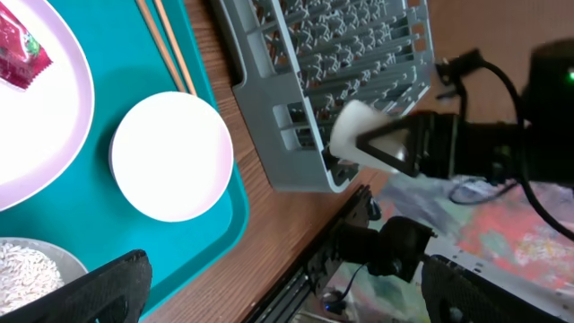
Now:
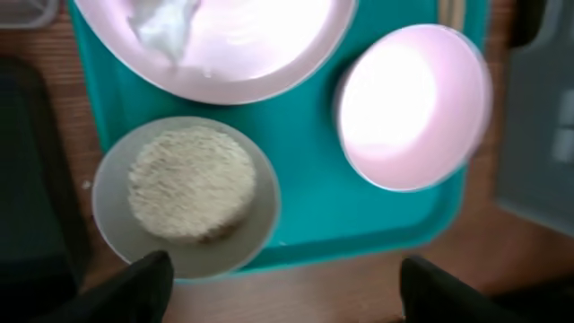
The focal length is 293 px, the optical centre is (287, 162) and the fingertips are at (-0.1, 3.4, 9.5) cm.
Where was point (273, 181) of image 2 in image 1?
[76, 261]
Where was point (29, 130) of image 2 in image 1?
out of view
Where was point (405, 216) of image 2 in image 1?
[217, 229]
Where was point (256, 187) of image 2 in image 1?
[61, 277]
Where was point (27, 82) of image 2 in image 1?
out of view
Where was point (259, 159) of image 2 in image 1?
[51, 249]
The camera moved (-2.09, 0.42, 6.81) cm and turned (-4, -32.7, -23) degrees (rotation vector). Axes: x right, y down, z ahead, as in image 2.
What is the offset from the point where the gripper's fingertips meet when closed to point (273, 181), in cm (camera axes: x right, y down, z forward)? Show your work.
In image 1: (76, 261)
Lens distortion: small, but the point shifts too little to triangulate reliably
Depth ≈ 22.0 cm
Right of the camera = (x − centre x) × depth ÷ focal length = (273 − 287) × 22.0 ÷ 293 = -1.1 cm
Down from the camera = (y − centre y) × depth ÷ focal length = (181 − 162) × 22.0 ÷ 293 = 1.4 cm
From the fingertips = (right, down, depth) − fingertips = (-1.1, 1.4, 22.0) − (-0.1, 3.4, 9.5) = (-1.0, -2.0, 12.5) cm
Between the fingers? no
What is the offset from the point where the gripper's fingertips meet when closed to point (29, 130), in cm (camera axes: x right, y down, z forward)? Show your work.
In image 1: out of view, so can't triangulate
Depth ≈ 17.8 cm
Right of the camera ≈ -16.0 cm
Down from the camera ≈ -2.0 cm
From the fingertips = (right, down, depth) − fingertips = (-16.0, -2.0, 17.8) − (-0.1, 3.4, 9.5) = (-15.9, -5.4, 8.3) cm
Between the fingers? no
